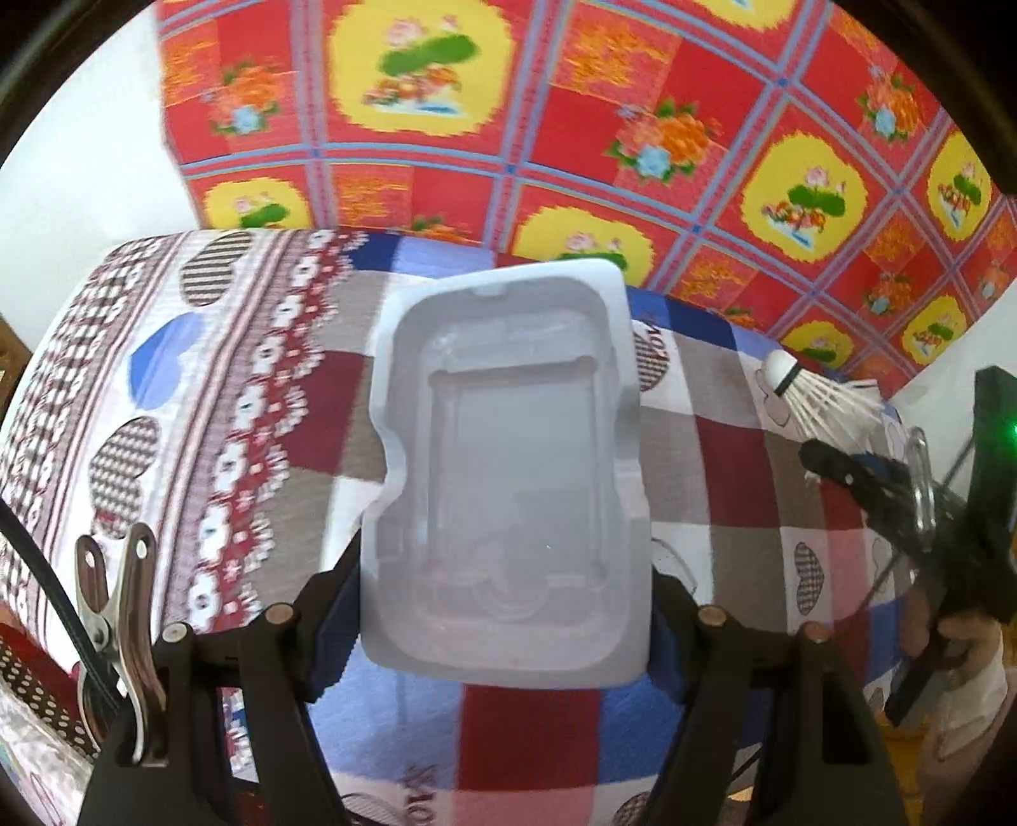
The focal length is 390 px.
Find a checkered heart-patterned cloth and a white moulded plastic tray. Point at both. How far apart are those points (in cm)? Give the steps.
Checkered heart-patterned cloth: pixel (731, 458), depth ≈ 23.9 cm
White moulded plastic tray: pixel (509, 483), depth ≈ 10.2 cm
Offset in the image plane ≈ 16.5 cm
Depth offset = 23.9 - 10.2 = 13.7 cm
Distance = √(offset in the image plane² + depth offset²) = √(16.5² + 13.7²) = 21.4 cm
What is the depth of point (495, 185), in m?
0.24
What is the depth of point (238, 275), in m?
0.24
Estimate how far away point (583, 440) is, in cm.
10.0
